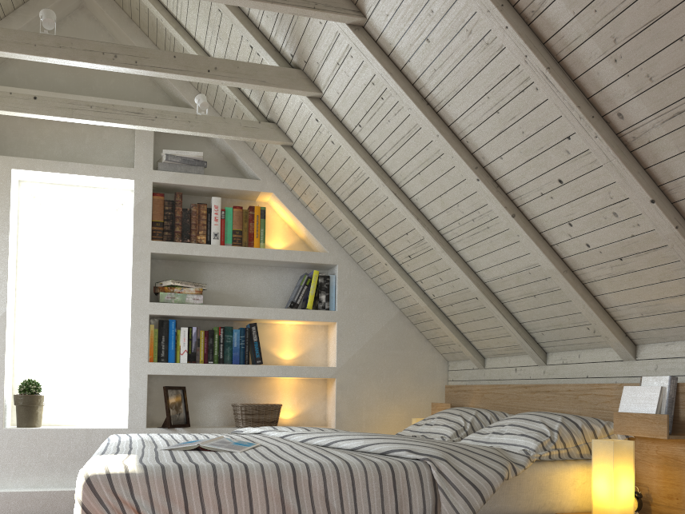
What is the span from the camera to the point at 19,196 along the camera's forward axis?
388cm

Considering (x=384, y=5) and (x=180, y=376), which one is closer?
(x=384, y=5)

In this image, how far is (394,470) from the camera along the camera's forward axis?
205cm

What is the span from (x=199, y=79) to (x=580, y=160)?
153 cm

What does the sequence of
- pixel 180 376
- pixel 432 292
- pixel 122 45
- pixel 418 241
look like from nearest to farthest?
pixel 122 45, pixel 418 241, pixel 432 292, pixel 180 376

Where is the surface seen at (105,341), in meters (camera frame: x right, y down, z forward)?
(-1.36, 0.48, 4.01)

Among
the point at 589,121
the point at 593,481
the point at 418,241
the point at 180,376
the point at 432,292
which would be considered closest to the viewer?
the point at 589,121

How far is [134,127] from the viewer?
3.40 metres

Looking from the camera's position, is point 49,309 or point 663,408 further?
point 49,309

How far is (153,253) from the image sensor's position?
382 centimetres

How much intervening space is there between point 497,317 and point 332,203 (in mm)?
1036

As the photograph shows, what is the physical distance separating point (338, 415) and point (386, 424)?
0.96 ft

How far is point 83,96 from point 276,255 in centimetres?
130

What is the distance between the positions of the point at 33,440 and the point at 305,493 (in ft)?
6.97

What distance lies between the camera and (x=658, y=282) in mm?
2227

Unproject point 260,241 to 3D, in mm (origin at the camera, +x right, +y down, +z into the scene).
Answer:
(-463, -85, 4015)

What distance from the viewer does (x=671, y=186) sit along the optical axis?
193 centimetres

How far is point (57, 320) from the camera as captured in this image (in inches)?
156

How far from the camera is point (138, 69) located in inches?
111

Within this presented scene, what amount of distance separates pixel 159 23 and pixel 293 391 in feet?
6.80

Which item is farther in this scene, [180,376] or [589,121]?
[180,376]

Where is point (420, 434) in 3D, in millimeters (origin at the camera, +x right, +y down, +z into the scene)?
(378, 849, 3298)

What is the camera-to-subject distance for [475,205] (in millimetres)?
2718
